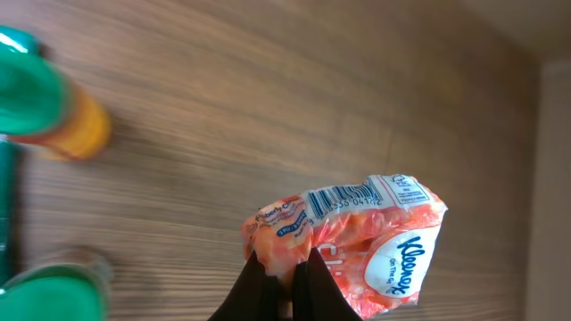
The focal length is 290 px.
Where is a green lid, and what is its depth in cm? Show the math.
Location: (32, 84)
Endpoints: (33, 54), (33, 134)
Size in pixels = 134 − 54 = 80 px
Real size ≈ 3.8 cm
Distance = focal length × real size / size in pixels = 290 × 3.8 / 80 = 13.8 cm
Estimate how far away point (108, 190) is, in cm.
27.8
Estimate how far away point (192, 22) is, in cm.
32.0
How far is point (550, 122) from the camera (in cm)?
67.1
